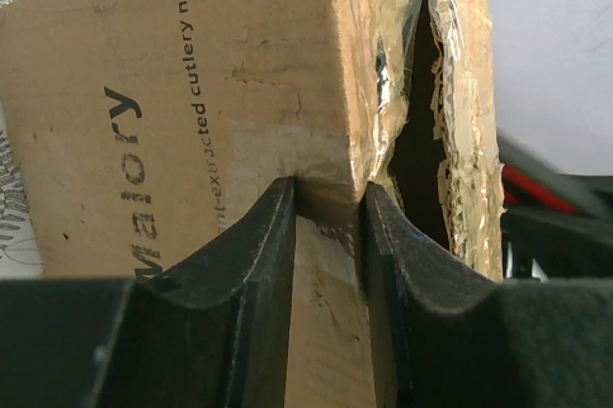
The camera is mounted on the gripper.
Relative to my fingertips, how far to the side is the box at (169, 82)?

Close to 5.4 cm left.

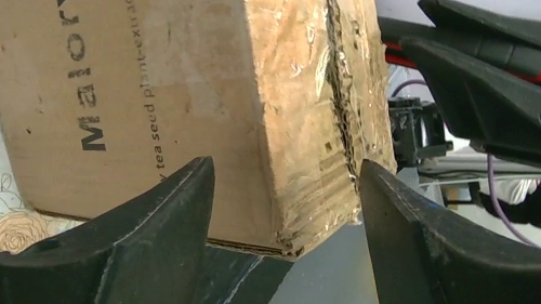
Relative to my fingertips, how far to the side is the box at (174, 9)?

Close to 4.2 cm left.

